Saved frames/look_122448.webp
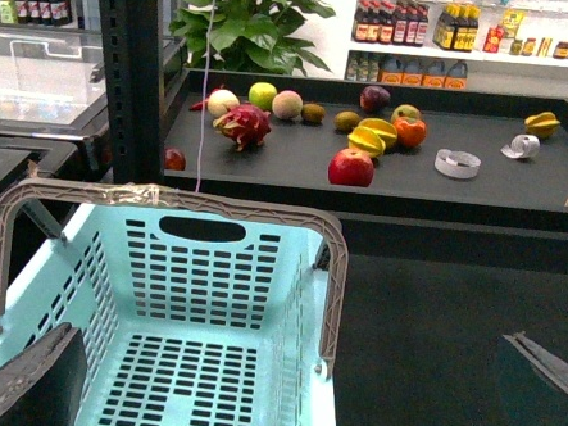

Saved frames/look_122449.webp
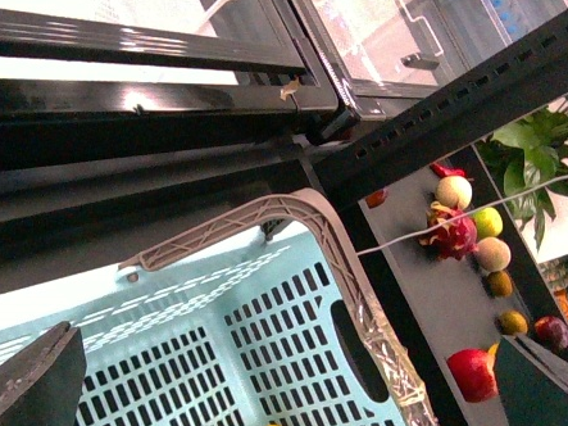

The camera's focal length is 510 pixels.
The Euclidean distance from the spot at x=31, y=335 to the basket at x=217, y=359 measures 0.323 m.
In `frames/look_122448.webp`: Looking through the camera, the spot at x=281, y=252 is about 0.643 m away.
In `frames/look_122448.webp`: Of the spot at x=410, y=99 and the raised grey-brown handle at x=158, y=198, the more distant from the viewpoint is the spot at x=410, y=99.
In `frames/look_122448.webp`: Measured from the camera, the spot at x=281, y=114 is 1.466 m away.
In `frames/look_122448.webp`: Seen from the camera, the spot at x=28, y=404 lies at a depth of 0.074 m.
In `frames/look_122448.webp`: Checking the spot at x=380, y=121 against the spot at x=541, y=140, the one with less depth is the spot at x=380, y=121.
